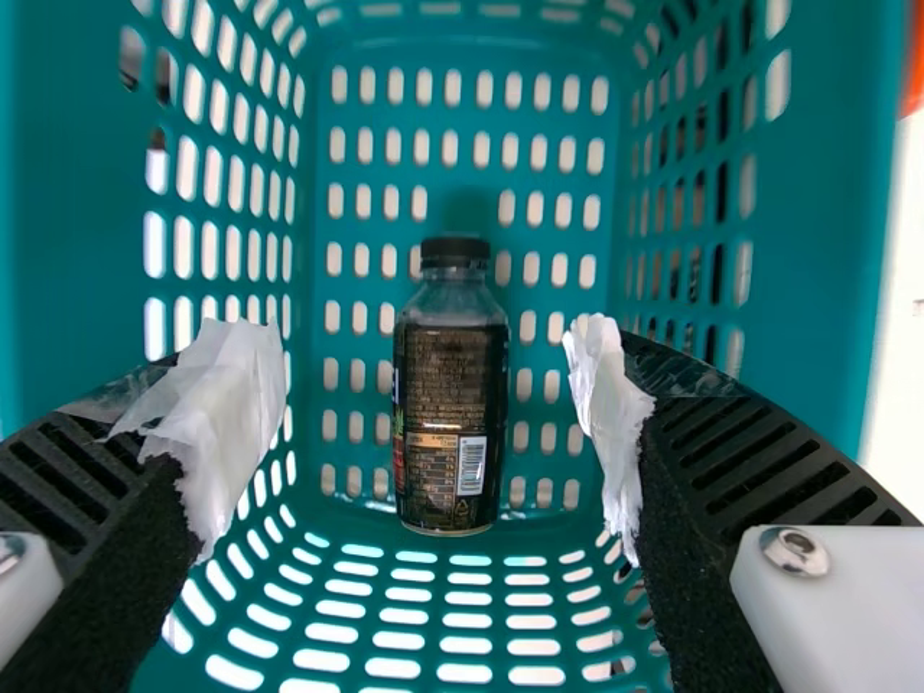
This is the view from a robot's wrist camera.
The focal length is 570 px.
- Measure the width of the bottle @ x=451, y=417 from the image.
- 6.1cm
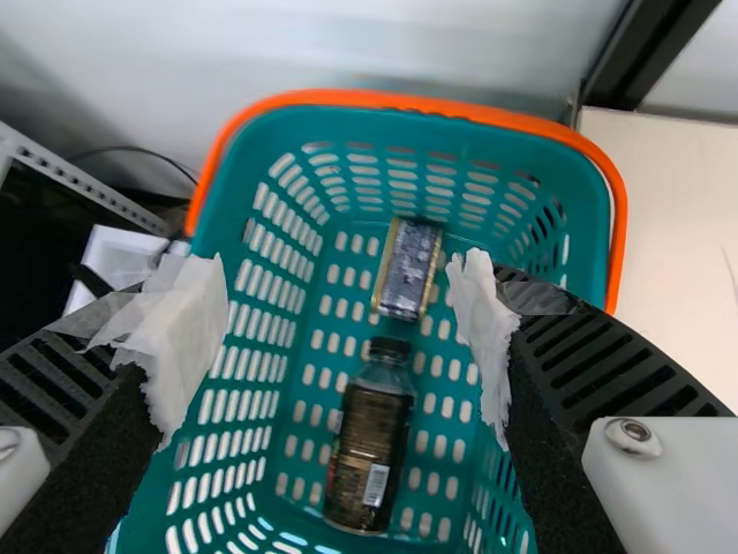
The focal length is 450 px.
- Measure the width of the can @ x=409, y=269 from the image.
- 5.1cm
